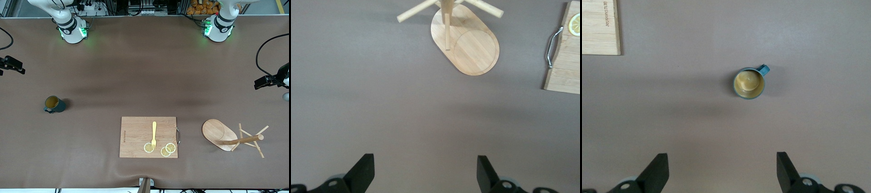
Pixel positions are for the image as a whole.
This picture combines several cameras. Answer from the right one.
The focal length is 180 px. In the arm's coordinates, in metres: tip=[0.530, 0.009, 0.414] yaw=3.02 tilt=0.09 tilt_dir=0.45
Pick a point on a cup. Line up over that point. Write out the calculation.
Cup: at (749, 83)
Spot straight below the gripper: (741, 84)
Gap right in the picture ~ 0.025 m
Gap up in the picture ~ 0.004 m
Picture right, in the arm's axes = (cos(yaw), sin(yaw)) = (cos(3.02), sin(3.02)) = (-0.993, 0.121)
Picture up, in the arm's axes = (-sin(yaw), cos(yaw)) = (-0.121, -0.993)
Move = gap right * picture right + gap up * picture up = 0.025 * (-0.993, 0.121) + 0.004 * (-0.121, -0.993) = (-0.025, -0.001) m
Target = tip + move = (0.530, 0.009) + (-0.025, -0.001) = (0.505, 0.008) m
Length of the move = sqrt((-0.025)**2 + (-0.001)**2) = 0.025 m
Lined up already (within 0.02 m)? 0.025 >= 0.02, so no
